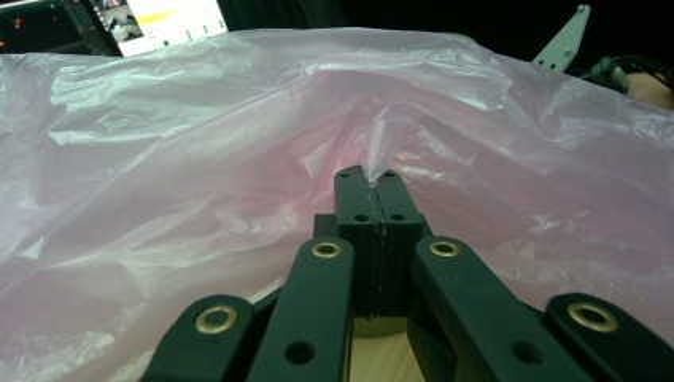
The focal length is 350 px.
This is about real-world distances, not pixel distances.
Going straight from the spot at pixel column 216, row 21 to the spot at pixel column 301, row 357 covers 97.4 inches.
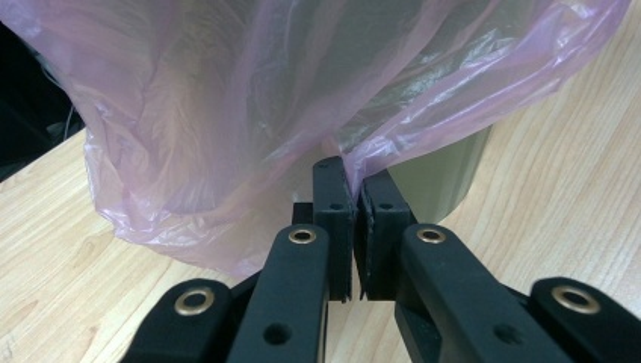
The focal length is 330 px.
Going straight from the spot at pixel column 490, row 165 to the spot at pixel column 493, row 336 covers 7.7 inches.
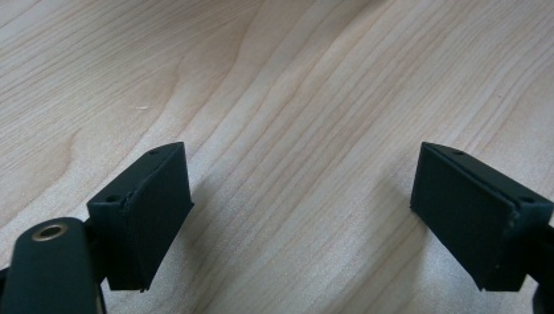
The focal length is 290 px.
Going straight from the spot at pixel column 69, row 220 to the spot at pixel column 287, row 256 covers 2.4 inches.
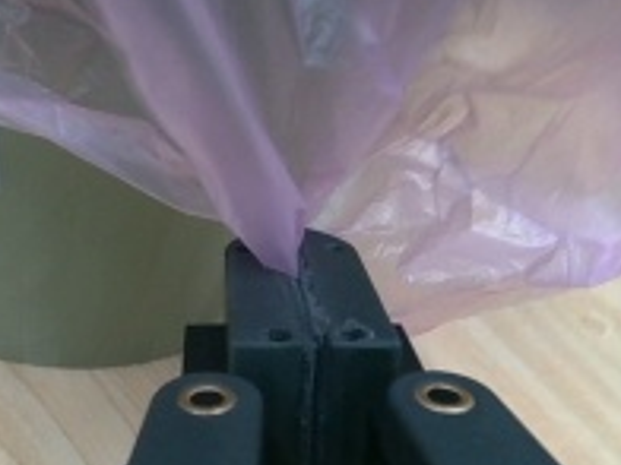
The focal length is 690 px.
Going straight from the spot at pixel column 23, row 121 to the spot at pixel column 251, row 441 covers 2.4 inches.
